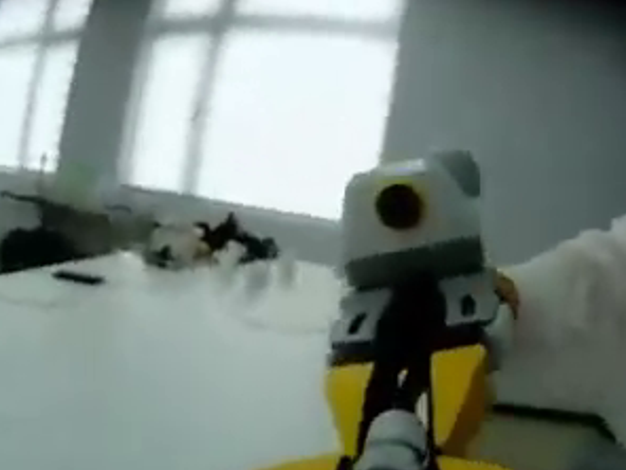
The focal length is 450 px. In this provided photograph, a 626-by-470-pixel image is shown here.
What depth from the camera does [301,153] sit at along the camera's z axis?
98.40 inches

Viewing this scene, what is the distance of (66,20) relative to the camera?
2.905 metres

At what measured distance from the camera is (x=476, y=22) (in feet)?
7.122

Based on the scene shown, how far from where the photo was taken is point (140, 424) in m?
0.568

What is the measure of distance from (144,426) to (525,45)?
96.65 inches

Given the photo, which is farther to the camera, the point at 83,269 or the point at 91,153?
the point at 91,153

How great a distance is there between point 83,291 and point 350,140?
1.682 meters

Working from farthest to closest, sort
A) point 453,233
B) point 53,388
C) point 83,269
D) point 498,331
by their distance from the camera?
point 83,269 → point 53,388 → point 453,233 → point 498,331

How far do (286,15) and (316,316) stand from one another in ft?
6.449

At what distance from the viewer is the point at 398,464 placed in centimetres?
10.4

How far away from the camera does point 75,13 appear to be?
9.458ft

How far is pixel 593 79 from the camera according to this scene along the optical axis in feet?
6.592

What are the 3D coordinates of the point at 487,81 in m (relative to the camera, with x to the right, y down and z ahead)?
(0.911, -0.841, 2.183)

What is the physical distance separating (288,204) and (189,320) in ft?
5.102

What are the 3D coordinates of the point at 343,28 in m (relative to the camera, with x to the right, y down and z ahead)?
(0.142, -1.186, 2.386)

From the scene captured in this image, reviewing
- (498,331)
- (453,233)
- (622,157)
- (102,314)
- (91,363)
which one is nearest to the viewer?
(498,331)

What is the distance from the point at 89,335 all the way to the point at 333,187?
5.876ft

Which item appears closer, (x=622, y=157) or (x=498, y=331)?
(x=498, y=331)

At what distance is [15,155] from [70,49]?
96.3cm

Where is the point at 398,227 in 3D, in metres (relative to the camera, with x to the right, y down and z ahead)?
(0.044, -0.004, 0.229)

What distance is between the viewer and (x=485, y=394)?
0.473 ft

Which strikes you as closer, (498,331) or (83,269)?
(498,331)

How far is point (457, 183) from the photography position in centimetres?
23.4
